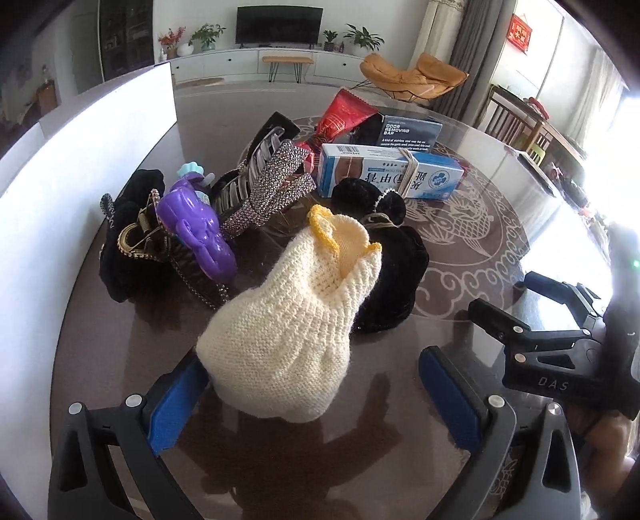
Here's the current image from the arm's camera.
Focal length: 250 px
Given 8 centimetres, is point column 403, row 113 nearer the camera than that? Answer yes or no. no
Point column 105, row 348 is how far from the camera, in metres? Close to 0.116 metres.
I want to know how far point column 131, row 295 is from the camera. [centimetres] Looks like 13.2 centimetres.
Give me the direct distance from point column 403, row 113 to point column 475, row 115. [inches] My estimate is 105.3 inches.
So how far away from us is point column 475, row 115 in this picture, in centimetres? Approximately 172.5 centimetres.
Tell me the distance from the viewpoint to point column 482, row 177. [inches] About 11.5 inches from the camera.
